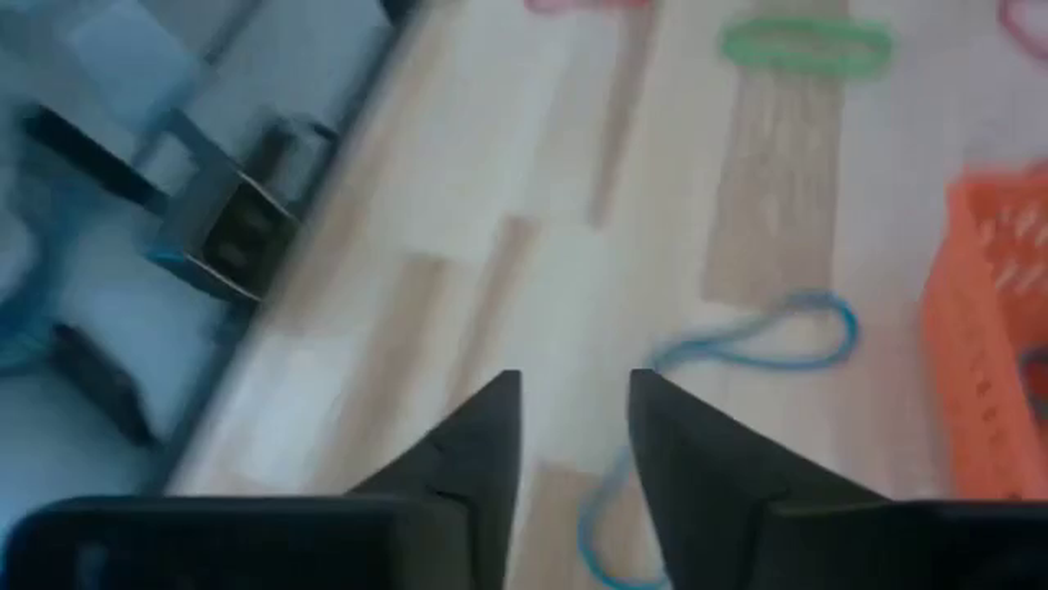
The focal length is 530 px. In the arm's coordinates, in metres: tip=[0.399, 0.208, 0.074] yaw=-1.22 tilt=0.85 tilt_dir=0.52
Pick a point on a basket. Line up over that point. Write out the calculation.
Basket: at (984, 305)
Going straight down, the gripper lands at: (603, 467)
Offset right in the image ≈ 0.100 m
Offset up in the image ≈ 0.026 m
Image right, in the arm's axes = (cos(yaw), sin(yaw)) = (cos(-1.22), sin(-1.22)) = (0.344, -0.939)
Image up, in the arm's axes = (-sin(yaw), cos(yaw)) = (0.939, 0.344)
Move = offset right · image right + offset up · image up = 0.100 · (0.344, -0.939) + 0.026 · (0.939, 0.344) = (0.059, -0.085) m
Target = tip + move = (0.399, 0.208) + (0.059, -0.085) = (0.458, 0.123) m
Distance to move = √(0.059² + (-0.085)²) = 0.103 m
Lined up before moving (within 0.02 m)? 0.103 ≥ 0.02, so no
